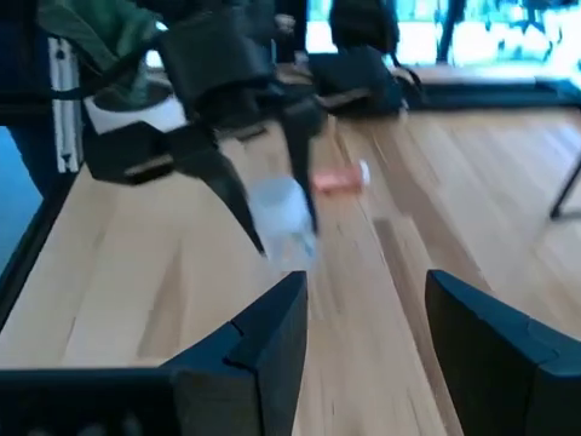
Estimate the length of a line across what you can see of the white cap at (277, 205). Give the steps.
Actual size ≈ 3.6 cm
Edge pixels: (251, 212), (305, 199)
Size in the image = sqrt((305 - 251)^2 + (212 - 199)^2) = 56 px
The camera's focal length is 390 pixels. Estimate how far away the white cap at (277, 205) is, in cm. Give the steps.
Depth = focal length * actual size / size in the image = 390 * 3.6 / 56 = 25.1 cm
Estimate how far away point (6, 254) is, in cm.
35.8
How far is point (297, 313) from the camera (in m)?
0.085
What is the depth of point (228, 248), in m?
0.376
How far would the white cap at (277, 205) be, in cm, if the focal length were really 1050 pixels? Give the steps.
Depth = focal length * actual size / size in the image = 1050 * 3.6 / 56 = 67.5 cm
